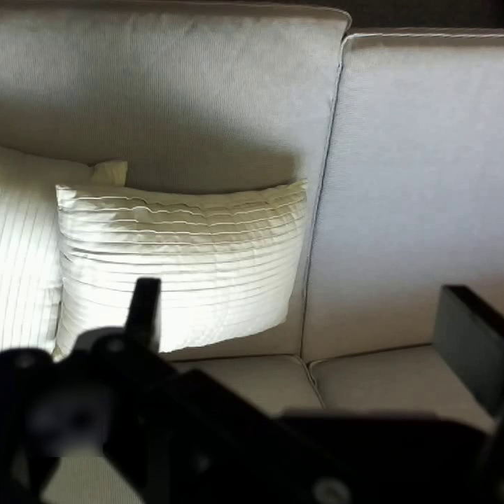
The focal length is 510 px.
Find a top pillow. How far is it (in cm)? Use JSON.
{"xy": [189, 262], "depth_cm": 68.7}
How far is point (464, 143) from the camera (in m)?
0.893
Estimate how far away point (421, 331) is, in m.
1.064
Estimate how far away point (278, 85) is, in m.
0.798
